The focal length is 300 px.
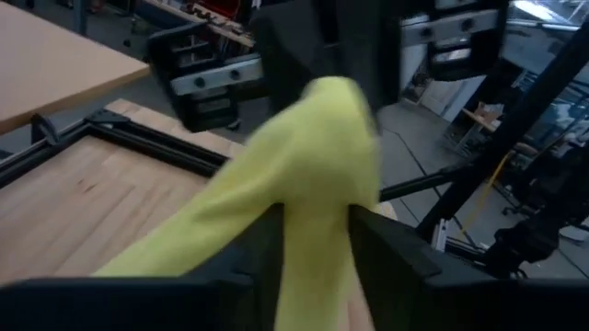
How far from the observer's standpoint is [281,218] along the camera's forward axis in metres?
0.10

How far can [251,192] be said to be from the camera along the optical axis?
0.10 m

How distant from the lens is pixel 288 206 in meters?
0.10

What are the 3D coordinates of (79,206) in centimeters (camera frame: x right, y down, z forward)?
(-31.7, 5.6, 43.1)

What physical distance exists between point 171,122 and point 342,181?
2.331ft

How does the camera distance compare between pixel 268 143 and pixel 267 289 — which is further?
pixel 268 143

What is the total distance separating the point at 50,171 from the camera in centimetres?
46.0

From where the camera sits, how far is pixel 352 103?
0.10m

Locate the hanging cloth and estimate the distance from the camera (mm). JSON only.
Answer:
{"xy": [317, 184], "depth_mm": 101}

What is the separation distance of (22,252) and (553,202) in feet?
3.14

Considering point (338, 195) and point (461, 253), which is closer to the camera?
point (338, 195)

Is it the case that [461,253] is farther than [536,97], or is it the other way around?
[461,253]

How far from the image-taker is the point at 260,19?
0.14m

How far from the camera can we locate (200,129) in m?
0.19

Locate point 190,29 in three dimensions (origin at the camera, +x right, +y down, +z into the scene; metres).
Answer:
(-0.055, -0.072, 0.154)

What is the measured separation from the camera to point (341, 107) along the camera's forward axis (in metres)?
0.10

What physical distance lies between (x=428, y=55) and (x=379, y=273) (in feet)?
0.47

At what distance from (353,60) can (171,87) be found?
0.340 ft
